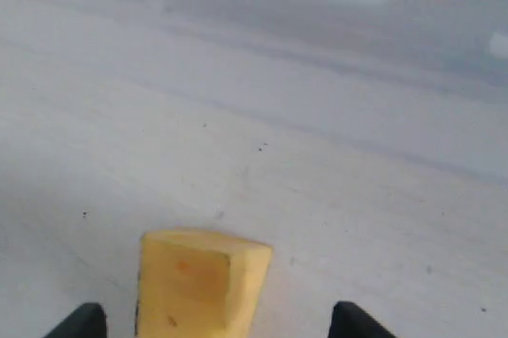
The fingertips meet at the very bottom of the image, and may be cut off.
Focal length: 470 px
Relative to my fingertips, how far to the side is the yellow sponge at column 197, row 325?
Around 0.2 in to the left.
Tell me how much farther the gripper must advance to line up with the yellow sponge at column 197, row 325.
The yellow sponge at column 197, row 325 is 1.1 in ahead.
